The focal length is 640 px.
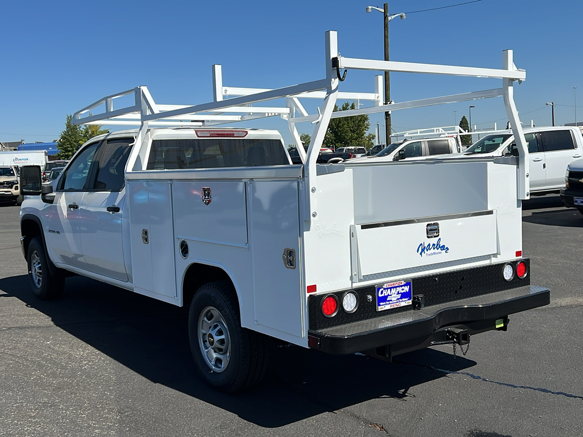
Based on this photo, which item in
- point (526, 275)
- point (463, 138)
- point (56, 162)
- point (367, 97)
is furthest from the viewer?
point (463, 138)

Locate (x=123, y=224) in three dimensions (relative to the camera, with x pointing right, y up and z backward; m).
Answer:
(-1.54, -0.05, -5.79)

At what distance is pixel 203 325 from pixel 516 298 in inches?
91.1

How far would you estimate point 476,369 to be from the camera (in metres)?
5.09

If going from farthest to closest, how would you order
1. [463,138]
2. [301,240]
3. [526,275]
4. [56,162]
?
[463,138]
[56,162]
[526,275]
[301,240]

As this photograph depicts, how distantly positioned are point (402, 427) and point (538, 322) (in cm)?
289

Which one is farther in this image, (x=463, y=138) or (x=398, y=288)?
(x=463, y=138)

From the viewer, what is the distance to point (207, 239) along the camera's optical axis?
15.1 feet

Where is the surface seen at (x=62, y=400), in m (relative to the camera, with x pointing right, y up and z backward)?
(-1.67, -1.33, -4.61)

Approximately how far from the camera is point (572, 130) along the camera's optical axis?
1650cm

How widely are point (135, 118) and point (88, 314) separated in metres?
2.31

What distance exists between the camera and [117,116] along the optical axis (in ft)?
20.4

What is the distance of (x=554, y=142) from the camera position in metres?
16.4

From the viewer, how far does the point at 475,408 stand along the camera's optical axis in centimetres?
430

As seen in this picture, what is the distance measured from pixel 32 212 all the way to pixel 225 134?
296cm

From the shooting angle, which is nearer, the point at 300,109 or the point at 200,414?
the point at 200,414

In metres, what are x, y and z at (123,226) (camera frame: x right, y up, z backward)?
(-1.53, -0.08, -5.79)

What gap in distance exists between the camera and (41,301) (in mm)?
7903

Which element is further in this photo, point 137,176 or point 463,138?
point 463,138

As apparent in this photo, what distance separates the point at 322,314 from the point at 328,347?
0.21 metres

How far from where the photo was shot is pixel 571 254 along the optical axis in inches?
390

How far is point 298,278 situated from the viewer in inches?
152

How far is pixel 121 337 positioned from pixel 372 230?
10.5 feet
